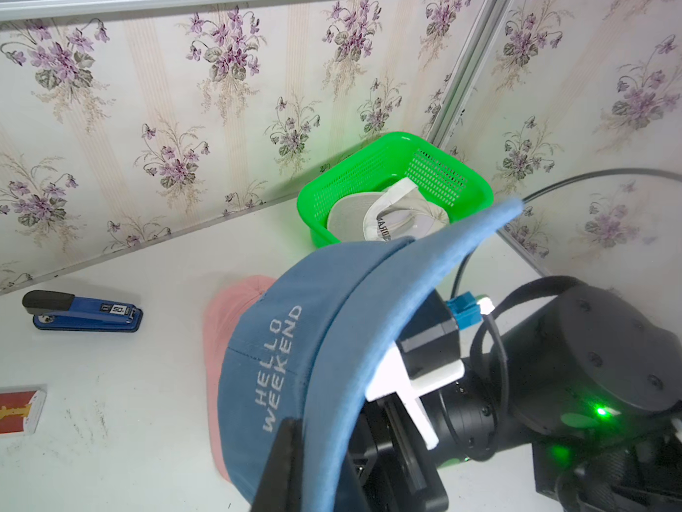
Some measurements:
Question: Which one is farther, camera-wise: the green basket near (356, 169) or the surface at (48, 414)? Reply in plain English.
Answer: The green basket near (356, 169) is further away.

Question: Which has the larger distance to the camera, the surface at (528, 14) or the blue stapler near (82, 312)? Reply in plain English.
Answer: That would be the surface at (528, 14).

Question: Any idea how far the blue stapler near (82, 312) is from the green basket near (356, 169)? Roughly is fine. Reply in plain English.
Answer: It comes to 54 cm.

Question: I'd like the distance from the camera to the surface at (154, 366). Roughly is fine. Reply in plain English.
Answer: The surface at (154, 366) sits about 48 cm away.

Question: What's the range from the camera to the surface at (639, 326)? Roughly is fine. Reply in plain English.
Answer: Depth: 19 cm.

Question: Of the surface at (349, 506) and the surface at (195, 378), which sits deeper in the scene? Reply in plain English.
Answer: The farther one is the surface at (195, 378).

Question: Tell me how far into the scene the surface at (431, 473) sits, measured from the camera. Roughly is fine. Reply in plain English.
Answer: About 18 cm from the camera.

